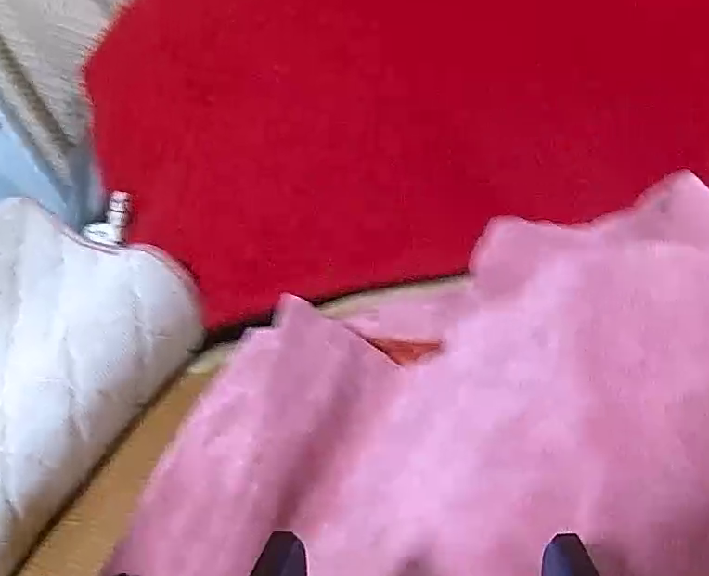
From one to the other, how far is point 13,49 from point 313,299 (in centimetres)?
115.6

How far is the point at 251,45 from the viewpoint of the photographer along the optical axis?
0.574m

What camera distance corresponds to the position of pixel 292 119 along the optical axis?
0.531m

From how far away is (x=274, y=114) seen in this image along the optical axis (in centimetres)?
54.9

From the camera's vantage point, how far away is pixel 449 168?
42.0 cm

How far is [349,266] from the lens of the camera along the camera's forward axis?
0.489 meters

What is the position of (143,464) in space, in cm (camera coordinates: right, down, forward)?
(-18.0, 14.0, 44.0)

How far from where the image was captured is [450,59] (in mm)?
415

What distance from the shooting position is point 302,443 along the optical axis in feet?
0.803

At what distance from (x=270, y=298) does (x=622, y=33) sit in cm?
39.2

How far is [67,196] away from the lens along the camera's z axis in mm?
1224

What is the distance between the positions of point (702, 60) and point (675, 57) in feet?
0.061

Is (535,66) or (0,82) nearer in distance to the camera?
(535,66)

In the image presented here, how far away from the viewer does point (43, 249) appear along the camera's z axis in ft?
2.669

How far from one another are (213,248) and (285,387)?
38.9 centimetres

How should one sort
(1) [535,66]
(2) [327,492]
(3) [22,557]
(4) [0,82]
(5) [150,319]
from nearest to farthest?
(2) [327,492]
(1) [535,66]
(3) [22,557]
(5) [150,319]
(4) [0,82]

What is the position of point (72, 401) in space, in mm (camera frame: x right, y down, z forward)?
(-280, 100, 508)

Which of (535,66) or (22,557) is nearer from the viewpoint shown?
(535,66)

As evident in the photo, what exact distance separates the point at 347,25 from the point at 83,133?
0.965 metres

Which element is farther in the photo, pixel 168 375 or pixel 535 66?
pixel 168 375

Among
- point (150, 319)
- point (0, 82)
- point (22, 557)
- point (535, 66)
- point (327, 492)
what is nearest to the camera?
point (327, 492)

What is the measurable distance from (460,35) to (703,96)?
189mm

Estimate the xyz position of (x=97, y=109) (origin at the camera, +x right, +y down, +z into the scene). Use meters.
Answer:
(-0.425, -0.308, 0.851)
